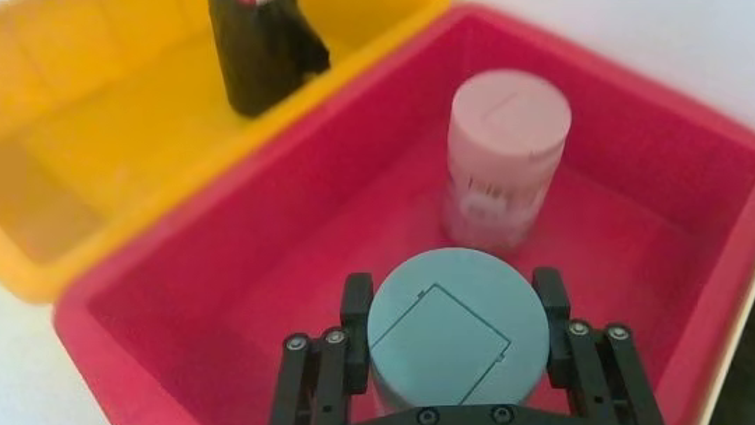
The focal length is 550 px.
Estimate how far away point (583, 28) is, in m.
0.287
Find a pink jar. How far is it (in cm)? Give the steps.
Location: (511, 119)
Endpoints: (450, 149), (553, 172)
Size in pixels = √((553 - 450)² + (172 - 149)²) = 106 px
Actual size ≈ 4.4 cm
Depth = focal length × actual size / size in pixels = 550 × 4.4 / 106 = 22.8 cm
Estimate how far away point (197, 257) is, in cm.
21.2
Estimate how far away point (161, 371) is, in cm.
22.8
